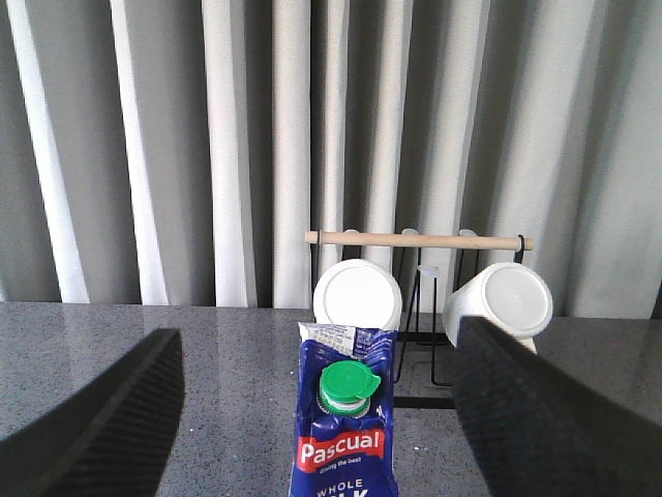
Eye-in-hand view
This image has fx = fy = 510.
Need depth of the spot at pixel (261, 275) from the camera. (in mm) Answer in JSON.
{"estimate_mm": 724}
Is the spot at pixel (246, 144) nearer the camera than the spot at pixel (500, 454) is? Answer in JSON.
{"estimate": false}
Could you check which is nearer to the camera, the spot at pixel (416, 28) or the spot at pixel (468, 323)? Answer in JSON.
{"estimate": "spot at pixel (468, 323)"}
